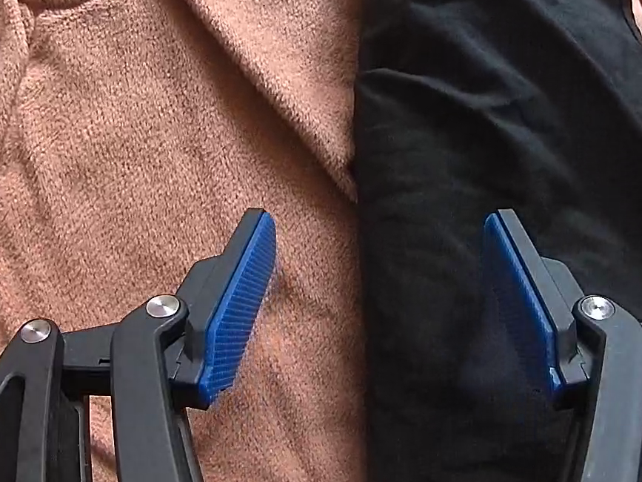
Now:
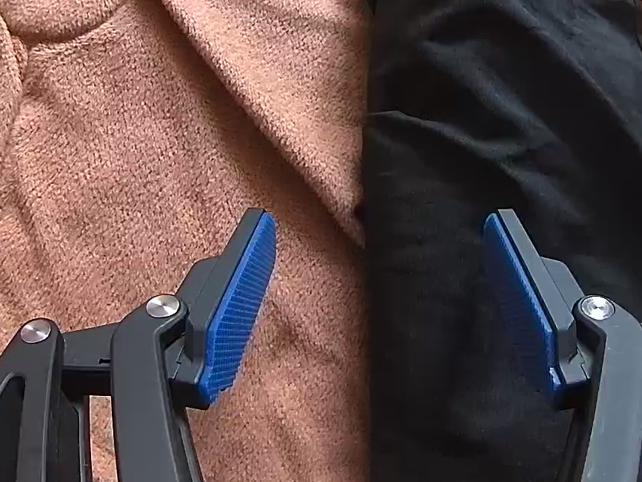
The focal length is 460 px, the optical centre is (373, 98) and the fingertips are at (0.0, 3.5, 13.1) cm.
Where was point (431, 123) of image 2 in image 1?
[418, 77]
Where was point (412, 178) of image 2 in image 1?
[401, 130]
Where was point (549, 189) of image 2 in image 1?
[535, 143]
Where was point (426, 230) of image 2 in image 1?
[415, 181]
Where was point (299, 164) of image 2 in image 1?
[293, 119]
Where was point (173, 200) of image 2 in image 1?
[172, 155]
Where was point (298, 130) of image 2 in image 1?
[293, 89]
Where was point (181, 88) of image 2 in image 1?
[182, 50]
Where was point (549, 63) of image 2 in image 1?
[531, 24]
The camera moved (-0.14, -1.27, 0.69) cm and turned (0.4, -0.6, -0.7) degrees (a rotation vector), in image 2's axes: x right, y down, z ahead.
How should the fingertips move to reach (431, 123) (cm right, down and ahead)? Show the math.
Match in image 1: (418, 77)
Lens distortion: small
With the camera's turn undone = (418, 77) rotated by (-0.4, 0.6, 0.7) degrees = (423, 81)
Parallax in y = 81 - 123 = -42 px
Pixels from centre = 81 - 98 = -17 px
Depth = (focal length · move down - pixels from centre · move ahead) / parallax = (460 · (-1.27) - (-17) · 0.69) / (-42) = (-584.2 - (-11.73)) / (-42) = -572.47 / (-42) = 13.6 cm
Right of the camera = (x - centre x) · depth / focal length = (431 - 373) · 13.6 / 460 = 1.7 cm
Down from the camera = (y - centre y) · depth / focal length = (123 - 98) · 13.6 / 460 = 0.7 cm
Offset = (right, down, depth) - fingertips = (1.7, 0.7, 13.6) - (0.0, 3.5, 13.1) = (1.7, -2.8, 0.5) cm
Is that point where the fingertips would close? no
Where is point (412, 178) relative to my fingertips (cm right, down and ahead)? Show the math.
Match in image 1: (401, 130)
Lens distortion: small
With the camera's turn undone = (401, 130) rotated by (-0.4, 0.6, 0.7) degrees = (405, 134)
Parallax in y = 134 - 178 = -44 px
Pixels from centre = 134 - 98 = 36 px
Depth = (focal length · move down - pixels from centre · move ahead) / parallax = (460 · (-1.27) - 36 · 0.69) / (-44) = (-584.2 - 24.84) / (-44) = -609.04 / (-44) = 13.8 cm
Right of the camera = (x - centre x) · depth / focal length = (412 - 373) · 13.8 / 460 = 1.2 cm
Down from the camera = (y - centre y) · depth / focal length = (178 - 98) · 13.8 / 460 = 2.4 cm
Offset = (right, down, depth) - fingertips = (1.2, 2.4, 13.8) - (0.0, 3.5, 13.1) = (1.2, -1.1, 0.7) cm
Is that point where the fingertips would close? maybe
